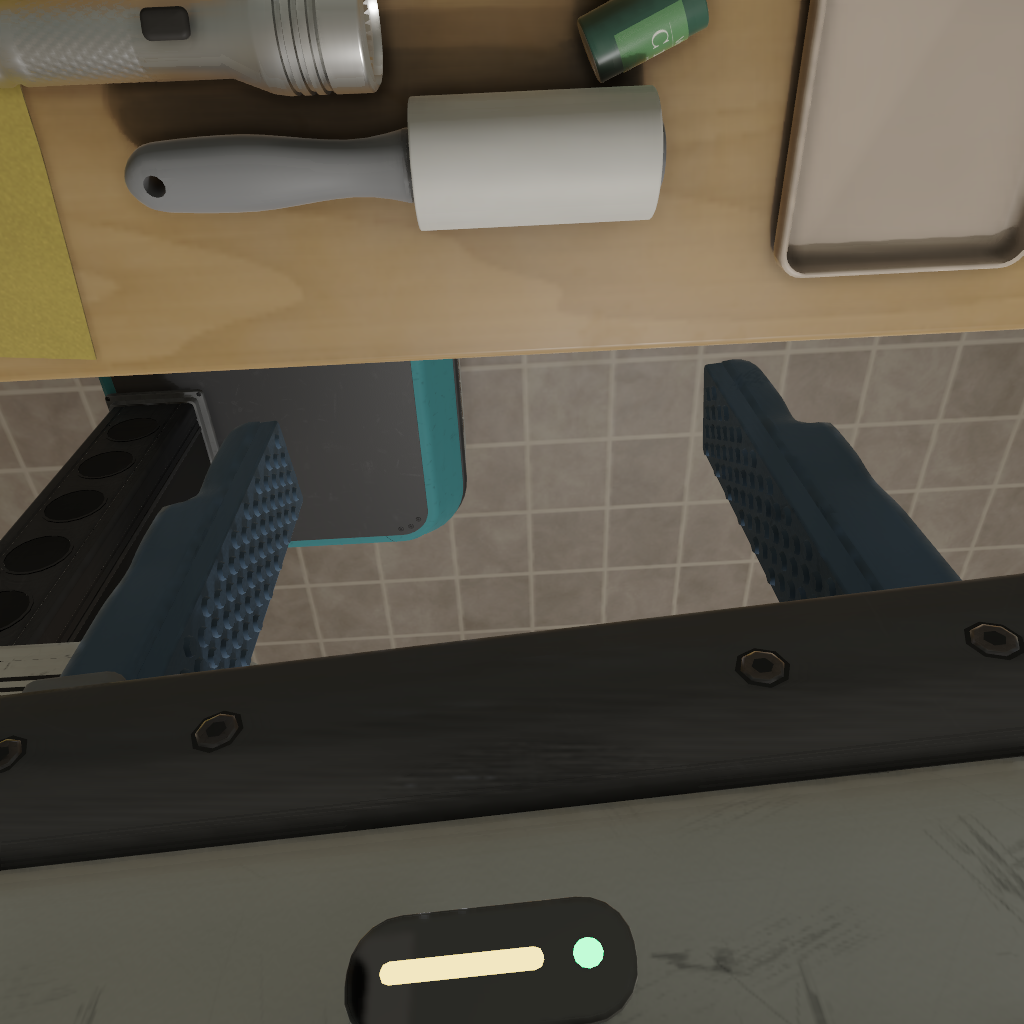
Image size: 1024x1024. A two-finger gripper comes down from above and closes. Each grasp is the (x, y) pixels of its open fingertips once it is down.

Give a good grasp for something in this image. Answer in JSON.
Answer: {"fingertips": [[531, 56], [532, 242]]}

